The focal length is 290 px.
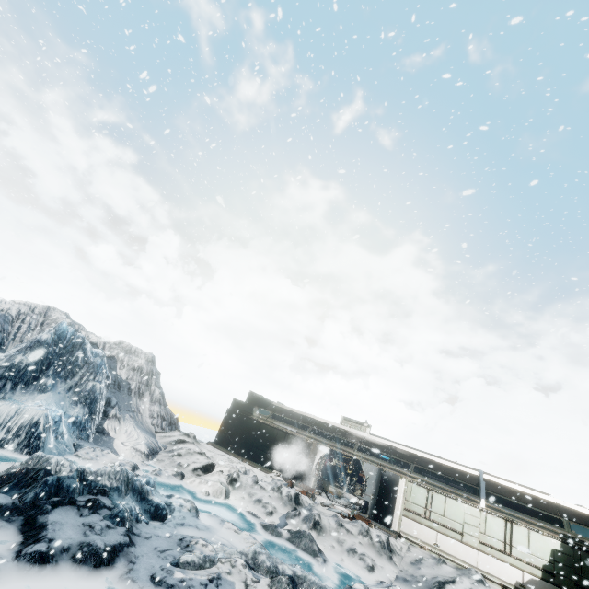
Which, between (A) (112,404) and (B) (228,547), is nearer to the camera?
(B) (228,547)

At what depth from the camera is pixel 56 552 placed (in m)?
6.51

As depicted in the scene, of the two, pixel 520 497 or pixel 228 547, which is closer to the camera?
pixel 228 547

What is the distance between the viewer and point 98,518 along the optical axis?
7938 millimetres

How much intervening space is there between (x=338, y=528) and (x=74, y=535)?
11630mm

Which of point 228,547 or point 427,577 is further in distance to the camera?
point 427,577

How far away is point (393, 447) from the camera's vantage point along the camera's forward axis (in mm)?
20781

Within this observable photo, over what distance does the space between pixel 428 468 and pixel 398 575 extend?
750 cm

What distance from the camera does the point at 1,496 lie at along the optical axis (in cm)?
762

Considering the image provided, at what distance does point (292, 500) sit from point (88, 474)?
35.0 ft

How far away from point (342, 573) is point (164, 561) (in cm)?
790

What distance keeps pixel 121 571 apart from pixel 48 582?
1461mm

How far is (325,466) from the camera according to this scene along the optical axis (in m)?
28.6

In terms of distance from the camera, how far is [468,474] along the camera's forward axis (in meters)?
18.4

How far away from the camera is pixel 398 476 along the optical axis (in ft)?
57.9

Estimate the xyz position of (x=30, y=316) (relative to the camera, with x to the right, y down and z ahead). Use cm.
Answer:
(-1775, 146, 1983)

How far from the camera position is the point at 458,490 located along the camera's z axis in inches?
653

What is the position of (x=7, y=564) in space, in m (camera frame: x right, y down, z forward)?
(-5.71, 5.38, 5.86)

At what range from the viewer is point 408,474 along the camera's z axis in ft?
58.4

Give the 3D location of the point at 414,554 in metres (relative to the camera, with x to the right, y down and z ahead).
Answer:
(5.99, 12.97, 14.70)

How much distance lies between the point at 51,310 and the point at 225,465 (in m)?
16.8

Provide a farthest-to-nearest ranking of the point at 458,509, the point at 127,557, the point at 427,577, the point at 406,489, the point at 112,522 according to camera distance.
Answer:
the point at 406,489
the point at 458,509
the point at 427,577
the point at 112,522
the point at 127,557

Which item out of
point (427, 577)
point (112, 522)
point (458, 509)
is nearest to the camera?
point (112, 522)
